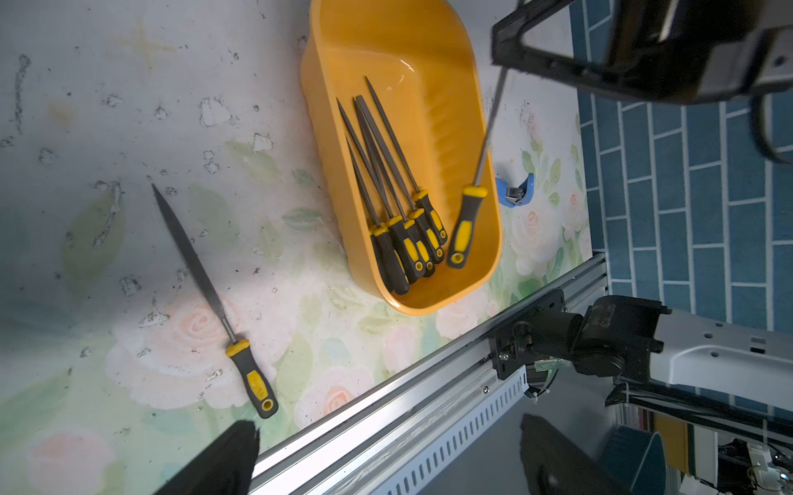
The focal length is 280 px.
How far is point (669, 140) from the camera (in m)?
0.474
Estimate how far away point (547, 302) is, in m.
0.452
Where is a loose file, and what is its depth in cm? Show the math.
Pixel: (212, 298)
Endpoints: (158, 190), (271, 416)
Span in pixels = sqrt((271 - 158)^2 + (416 - 190)^2) = 253 px
Actual span ≈ 17.1 cm
Distance from the camera = focal length * actual span / span in pixels = 280 * 17.1 / 253 = 18.9 cm
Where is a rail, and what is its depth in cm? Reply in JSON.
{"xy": [429, 386], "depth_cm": 32.3}
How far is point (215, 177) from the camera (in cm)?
20.3
